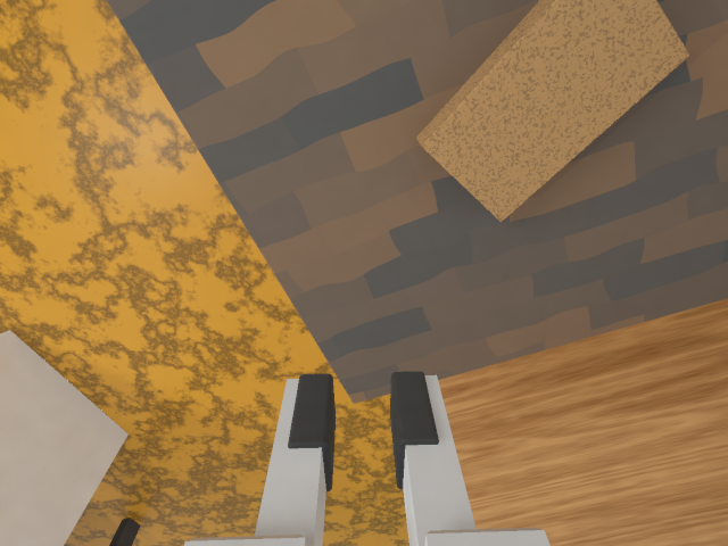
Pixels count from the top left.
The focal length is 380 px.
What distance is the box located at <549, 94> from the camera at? 22.1cm
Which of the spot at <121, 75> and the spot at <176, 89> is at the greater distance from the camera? the spot at <121, 75>
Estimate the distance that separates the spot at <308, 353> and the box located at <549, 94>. 108.7cm
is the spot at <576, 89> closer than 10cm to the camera no
